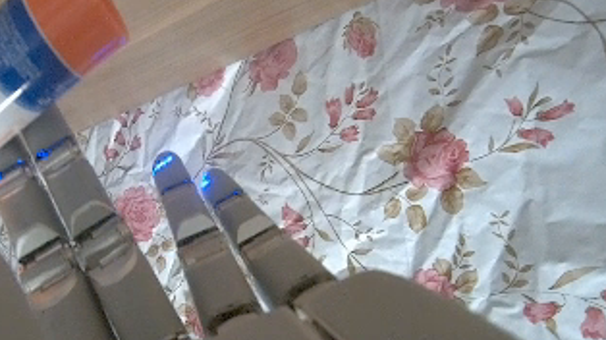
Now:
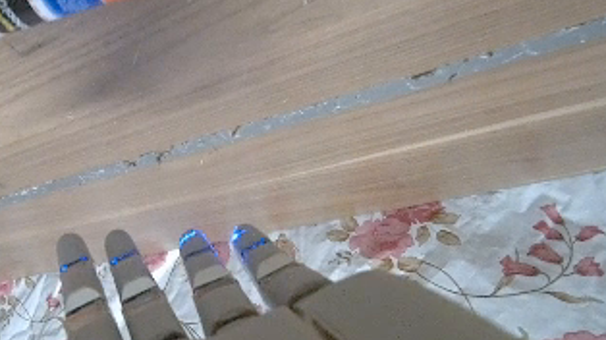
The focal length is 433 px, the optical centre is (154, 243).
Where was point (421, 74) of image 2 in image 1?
out of view
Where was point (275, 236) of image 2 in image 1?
[348, 18]
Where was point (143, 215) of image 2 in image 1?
[202, 13]
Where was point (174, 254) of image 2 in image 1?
[233, 72]
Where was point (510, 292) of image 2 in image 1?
out of view
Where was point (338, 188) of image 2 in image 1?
out of view
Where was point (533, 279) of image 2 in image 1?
out of view
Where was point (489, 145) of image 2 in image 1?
out of view
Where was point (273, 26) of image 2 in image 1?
out of view
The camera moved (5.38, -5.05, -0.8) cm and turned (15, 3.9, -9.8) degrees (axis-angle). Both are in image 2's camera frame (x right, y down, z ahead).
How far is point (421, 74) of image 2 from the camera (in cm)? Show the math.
Match in image 1: out of view, so can't triangulate
Estimated depth ≈ 24.7 cm
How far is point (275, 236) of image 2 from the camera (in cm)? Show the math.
Match in image 1: (348, 18)
Lens distortion: small, but non-square pixels can throw off triangulation
Estimated depth ≈ 53.6 cm
